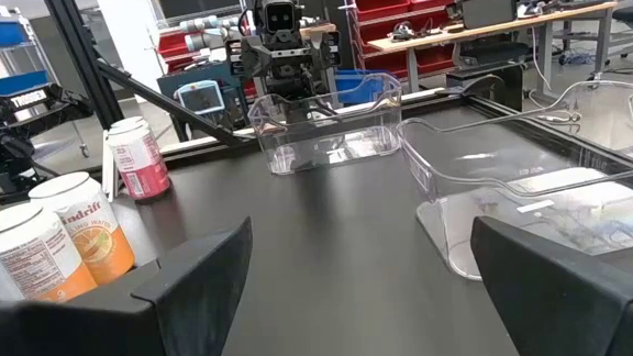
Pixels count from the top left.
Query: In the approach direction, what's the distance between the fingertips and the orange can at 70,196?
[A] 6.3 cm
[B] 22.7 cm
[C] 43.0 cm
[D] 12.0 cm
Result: [B] 22.7 cm
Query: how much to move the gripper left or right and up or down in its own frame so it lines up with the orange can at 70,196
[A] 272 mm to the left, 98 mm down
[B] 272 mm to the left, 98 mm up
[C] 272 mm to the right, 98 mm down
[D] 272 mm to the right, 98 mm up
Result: [A] 272 mm to the left, 98 mm down
